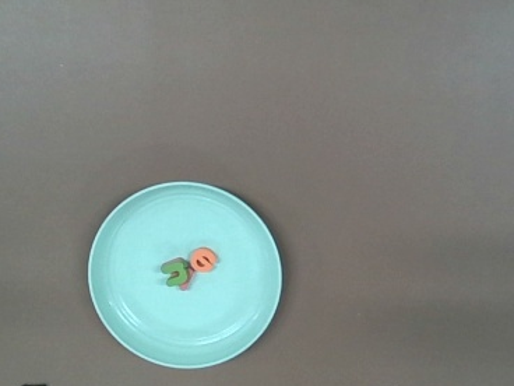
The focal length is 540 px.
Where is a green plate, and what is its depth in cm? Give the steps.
Position in the image: (136, 312)
Opposite edges: (88, 275), (281, 275)
Size in the image = 281 − 88 = 193 px
Physical size ≈ 19.9 cm
Depth = focal length × physical size ÷ size in the image = 540 × 19.9 ÷ 193 = 55.7 cm
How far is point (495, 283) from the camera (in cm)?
56.6
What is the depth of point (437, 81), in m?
0.53
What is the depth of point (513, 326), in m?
0.57
